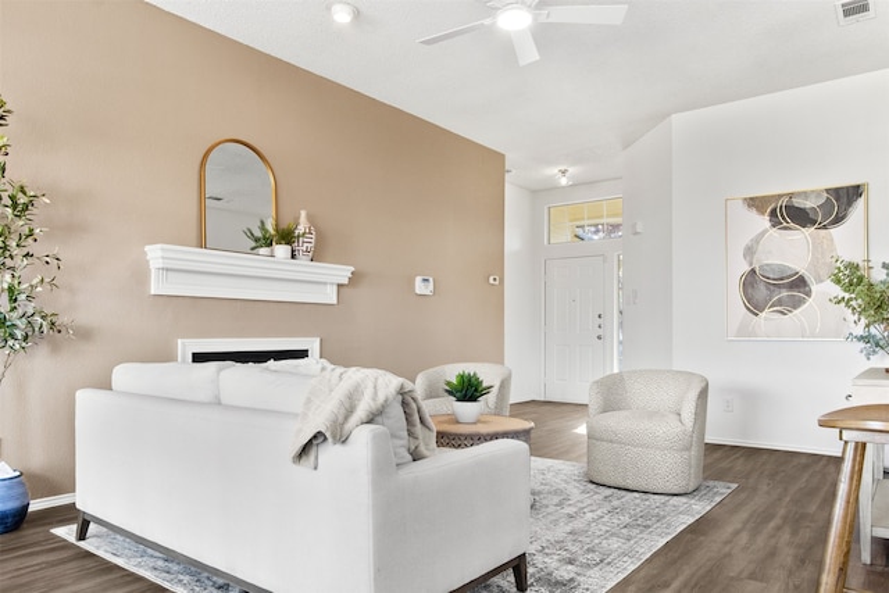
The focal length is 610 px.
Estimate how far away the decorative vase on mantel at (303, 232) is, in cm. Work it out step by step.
Edges: (306, 210), (300, 260)
Actual size: about 36.3 cm
Size in pixels = sqrt((306 - 300)^2 + (260 - 210)^2) = 50 px
Distance = focal length * actual size / size in pixels = 610 * 36.3 / 50 = 442.9 cm
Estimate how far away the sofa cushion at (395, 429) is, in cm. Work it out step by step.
Edges: (390, 400), (404, 464)
Actual size: about 20.1 cm
Size in pixels = sqrt((404 - 390)^2 + (464 - 400)^2) = 66 px
Distance = focal length * actual size / size in pixels = 610 * 20.1 / 66 = 185.8 cm
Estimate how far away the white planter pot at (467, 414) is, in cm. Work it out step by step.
Edges: (452, 412), (482, 412)
Actual size: about 15.8 cm
Size in pixels = 482 - 452 = 30 px
Distance = focal length * actual size / size in pixels = 610 * 15.8 / 30 = 321.3 cm
